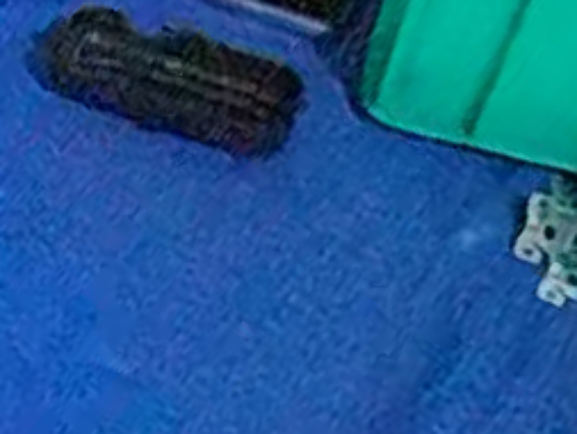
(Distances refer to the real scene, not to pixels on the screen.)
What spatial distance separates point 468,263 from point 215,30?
165mm

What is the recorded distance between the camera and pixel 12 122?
62.5 cm

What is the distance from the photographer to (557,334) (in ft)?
1.837

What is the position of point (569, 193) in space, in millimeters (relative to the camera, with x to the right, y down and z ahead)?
(118, -11, 585)

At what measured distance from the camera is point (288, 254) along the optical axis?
1.921 ft

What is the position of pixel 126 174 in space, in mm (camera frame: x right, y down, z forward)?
(-75, -19, 600)

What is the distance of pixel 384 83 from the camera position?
0.686 m

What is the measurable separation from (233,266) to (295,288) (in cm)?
2.9

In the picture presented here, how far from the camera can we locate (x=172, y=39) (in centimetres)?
62.0

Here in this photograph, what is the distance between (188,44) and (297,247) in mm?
111

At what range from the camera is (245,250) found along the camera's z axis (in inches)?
23.08

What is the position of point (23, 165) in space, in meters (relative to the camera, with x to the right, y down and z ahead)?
(-0.127, -0.024, 0.617)

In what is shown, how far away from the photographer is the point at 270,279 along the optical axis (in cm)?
58.1

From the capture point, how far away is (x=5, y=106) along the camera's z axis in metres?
0.630

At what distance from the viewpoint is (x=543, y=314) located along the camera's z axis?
0.562 metres
